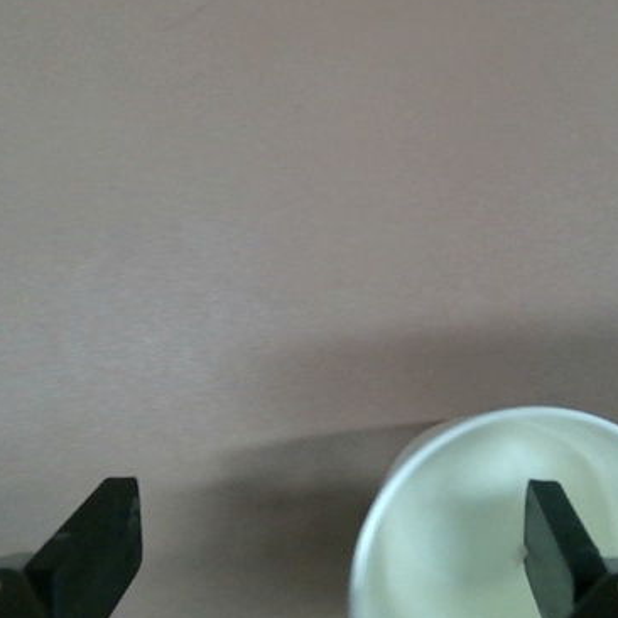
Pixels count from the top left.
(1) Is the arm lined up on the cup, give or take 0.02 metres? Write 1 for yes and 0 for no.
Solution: 0
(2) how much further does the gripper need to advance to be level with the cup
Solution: 0.026 metres.
